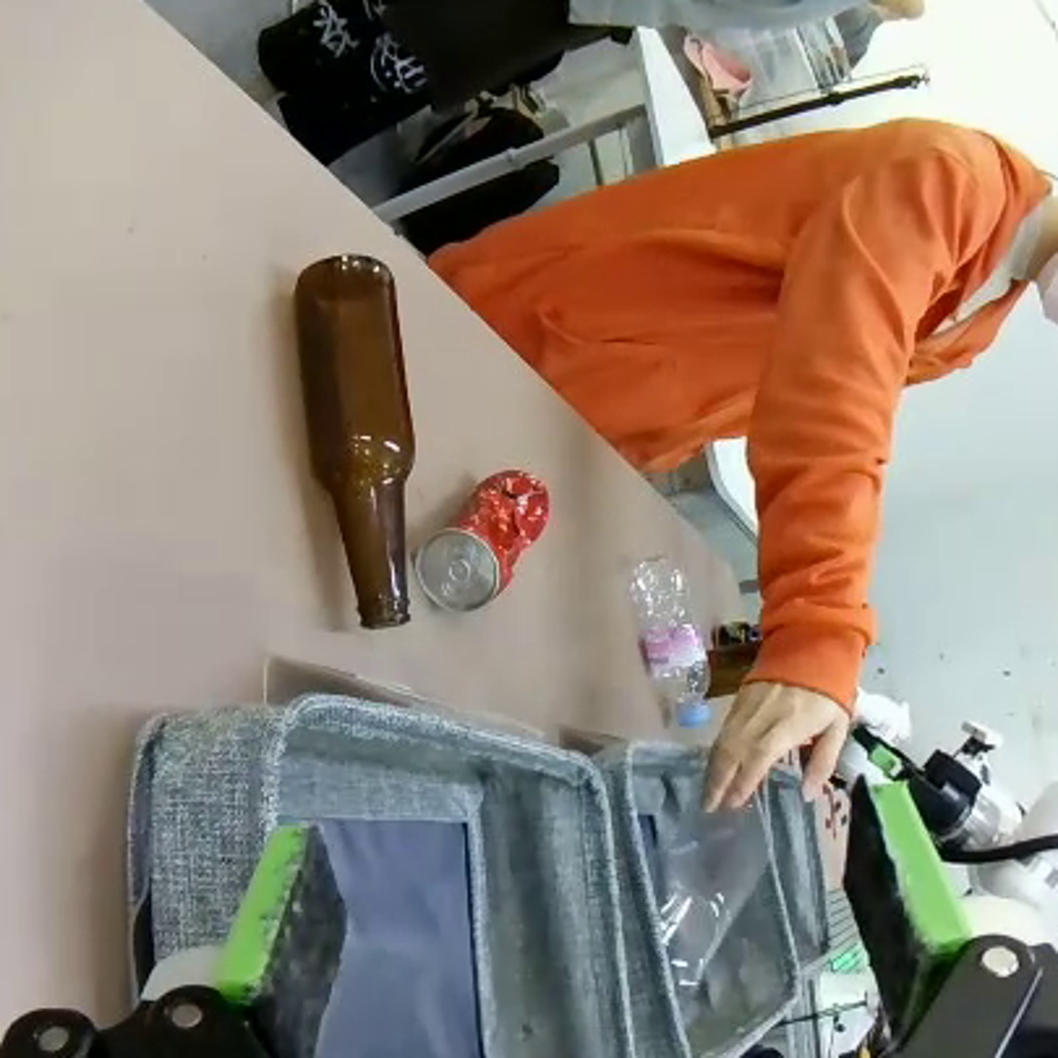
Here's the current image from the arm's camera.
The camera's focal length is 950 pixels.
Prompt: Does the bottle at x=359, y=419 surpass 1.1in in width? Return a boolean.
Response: True

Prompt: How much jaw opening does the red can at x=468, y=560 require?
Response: About 1.8in.

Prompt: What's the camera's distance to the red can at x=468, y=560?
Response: About 21.2in.

